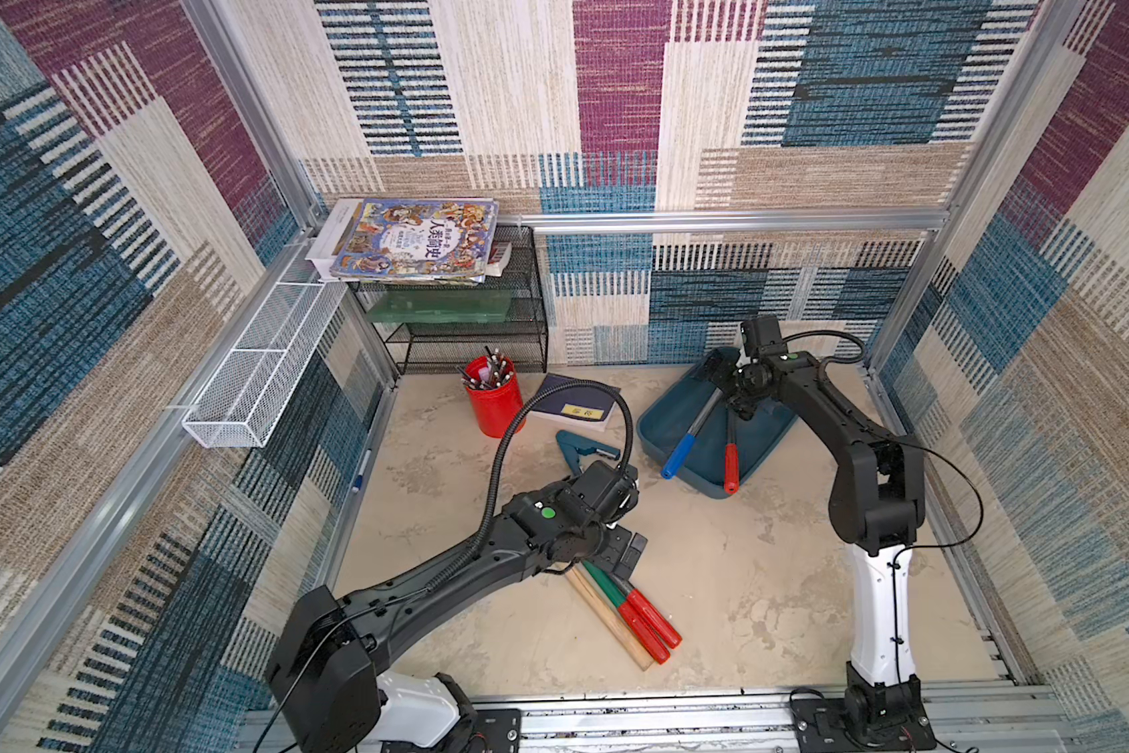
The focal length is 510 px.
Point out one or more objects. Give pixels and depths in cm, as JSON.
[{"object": "black wire mesh shelf", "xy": [523, 333], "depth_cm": 118.2}]
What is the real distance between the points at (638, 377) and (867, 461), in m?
0.692
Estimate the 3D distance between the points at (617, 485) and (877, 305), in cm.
86.1
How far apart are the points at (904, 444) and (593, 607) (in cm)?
54.2
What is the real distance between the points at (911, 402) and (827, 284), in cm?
32.8
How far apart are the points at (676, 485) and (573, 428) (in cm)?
25.5
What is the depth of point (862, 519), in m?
0.599
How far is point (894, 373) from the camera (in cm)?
120.4
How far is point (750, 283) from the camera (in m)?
1.112
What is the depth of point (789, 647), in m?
0.830
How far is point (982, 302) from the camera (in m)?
0.908
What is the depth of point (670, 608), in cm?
86.4
